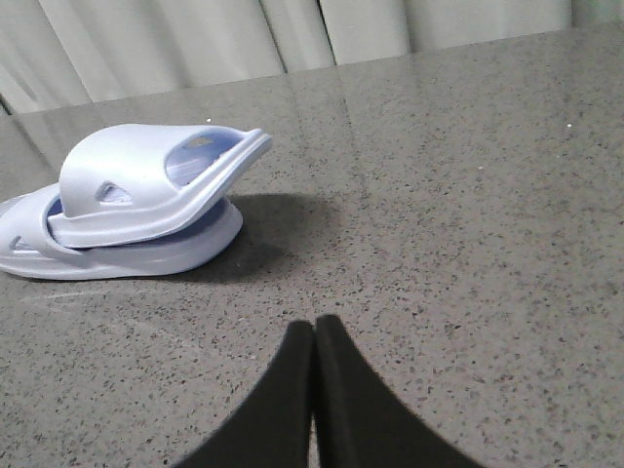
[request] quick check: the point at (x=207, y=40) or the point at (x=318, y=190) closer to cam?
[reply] The point at (x=318, y=190)
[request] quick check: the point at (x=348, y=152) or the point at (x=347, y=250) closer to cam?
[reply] The point at (x=347, y=250)
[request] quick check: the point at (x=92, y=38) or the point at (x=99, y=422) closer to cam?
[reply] The point at (x=99, y=422)
